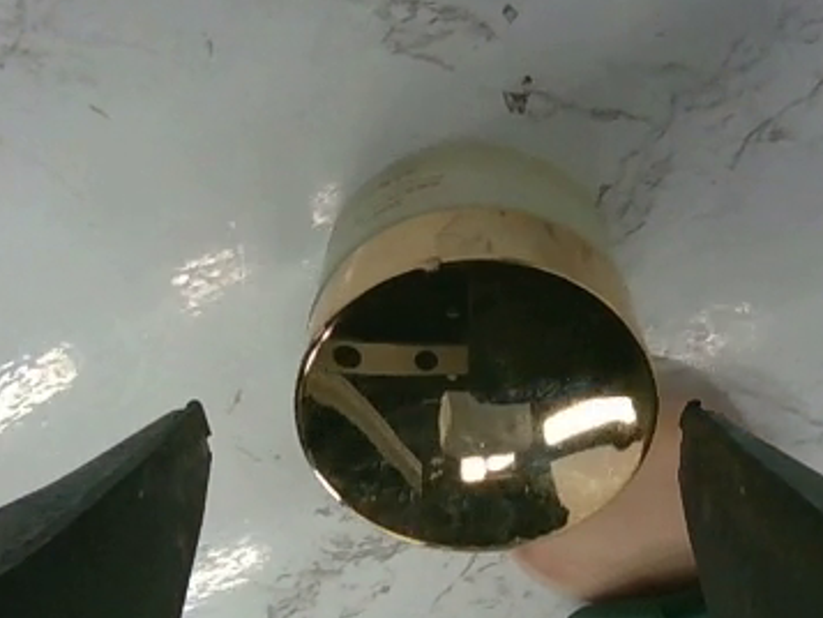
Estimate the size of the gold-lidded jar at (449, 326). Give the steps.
Actual size: about 6.8 cm
Edge pixels: (396, 164), (522, 543)
Size in pixels = sqrt((522 - 396)^2 + (543 - 164)^2) = 399 px
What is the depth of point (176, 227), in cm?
17.2
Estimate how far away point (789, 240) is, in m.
0.17
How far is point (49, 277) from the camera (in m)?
0.18
